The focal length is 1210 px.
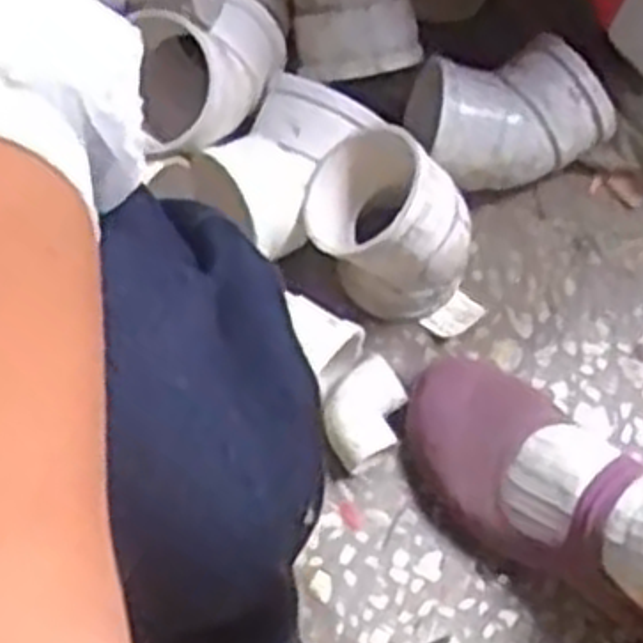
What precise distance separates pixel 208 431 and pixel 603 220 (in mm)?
594

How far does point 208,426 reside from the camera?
10.94 inches

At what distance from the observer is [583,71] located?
2.498ft

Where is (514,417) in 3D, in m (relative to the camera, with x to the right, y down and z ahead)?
(0.112, 0.056, 0.714)

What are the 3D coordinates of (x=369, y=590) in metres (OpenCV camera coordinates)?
(0.028, 0.160, 0.728)

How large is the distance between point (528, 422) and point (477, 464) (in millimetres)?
39

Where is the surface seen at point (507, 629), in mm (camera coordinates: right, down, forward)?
(109, 181, 724)

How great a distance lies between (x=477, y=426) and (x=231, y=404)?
45.2 centimetres

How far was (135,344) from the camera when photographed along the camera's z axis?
0.894 feet

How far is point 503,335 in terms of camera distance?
0.790m

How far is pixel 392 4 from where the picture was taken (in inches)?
29.11

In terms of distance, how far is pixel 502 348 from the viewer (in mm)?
785

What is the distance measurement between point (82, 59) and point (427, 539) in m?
0.528

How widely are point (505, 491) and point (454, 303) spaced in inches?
5.61

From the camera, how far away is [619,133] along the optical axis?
0.806m

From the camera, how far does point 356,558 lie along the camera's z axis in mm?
732

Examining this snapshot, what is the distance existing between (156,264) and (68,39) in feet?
0.184

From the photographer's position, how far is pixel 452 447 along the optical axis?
725mm
